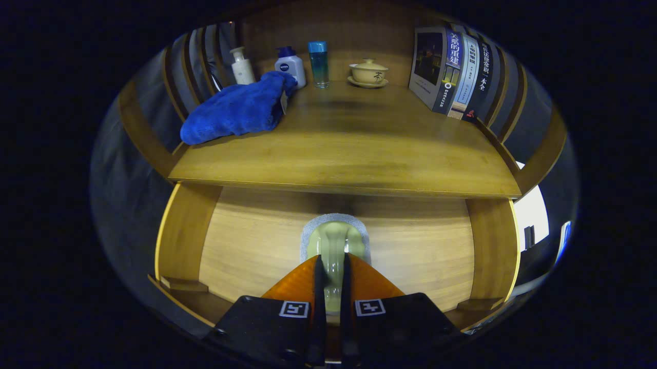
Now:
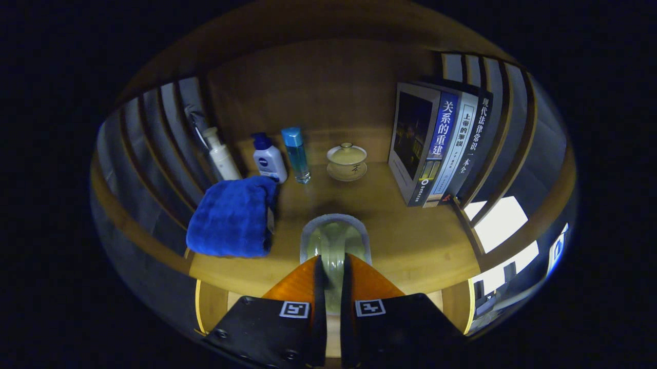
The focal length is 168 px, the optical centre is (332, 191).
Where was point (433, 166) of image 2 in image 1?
[453, 73]
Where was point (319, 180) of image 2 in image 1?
[338, 88]
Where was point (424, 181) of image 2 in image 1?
[447, 85]
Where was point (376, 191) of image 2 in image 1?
[398, 99]
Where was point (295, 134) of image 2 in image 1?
[322, 43]
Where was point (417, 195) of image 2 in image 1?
[441, 99]
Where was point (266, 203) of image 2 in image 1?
[283, 88]
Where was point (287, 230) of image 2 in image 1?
[299, 115]
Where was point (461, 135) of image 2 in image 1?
[471, 56]
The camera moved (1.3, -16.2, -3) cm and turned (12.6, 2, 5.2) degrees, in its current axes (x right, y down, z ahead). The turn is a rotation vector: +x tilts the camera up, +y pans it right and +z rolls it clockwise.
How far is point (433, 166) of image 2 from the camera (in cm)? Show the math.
Match in image 1: (453, 73)
Lens distortion: too large to triangulate
Estimated depth ≈ 22.3 cm
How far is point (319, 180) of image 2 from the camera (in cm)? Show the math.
Match in image 1: (338, 88)
Lens distortion: too large to triangulate
Estimated depth ≈ 39.9 cm
